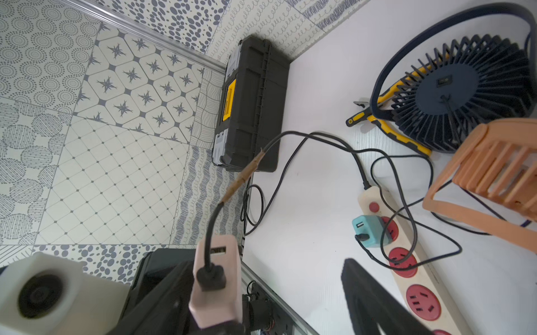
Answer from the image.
(1) If the photo were mistakenly rotated 180 degrees and then flipped left-to-right, which side of centre would the red button located at (373, 206) be on, left or right?
Solution: Right
(2) To spot the teal plug located at (368, 225) near the beginning of an edge-to-edge sweep of the photo, should the sweep begin at the right or left edge?
Solution: Right
(3) If the gripper sweeps from the far right of the camera view to the far left, does it pass the teal plug located at (368, 225) before or after passing its current position?
Solution: Before
(4) Where, right or left, would the red button located at (373, 206) be in a top-bottom flipped copy of the picture?
Solution: Right
